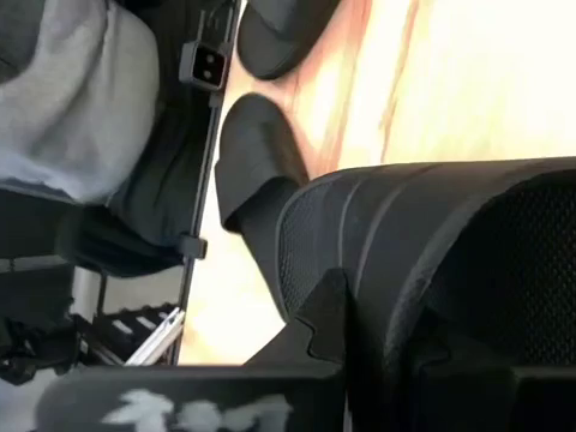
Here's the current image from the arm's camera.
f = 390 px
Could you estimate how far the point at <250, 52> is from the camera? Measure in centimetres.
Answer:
approximately 44.4cm
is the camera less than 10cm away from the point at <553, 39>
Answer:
no
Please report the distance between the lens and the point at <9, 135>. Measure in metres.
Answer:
approximately 0.737m
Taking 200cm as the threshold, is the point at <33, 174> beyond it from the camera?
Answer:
no
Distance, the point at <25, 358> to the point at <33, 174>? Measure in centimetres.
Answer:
approximately 41.2cm
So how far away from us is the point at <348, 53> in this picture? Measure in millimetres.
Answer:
approximately 392mm
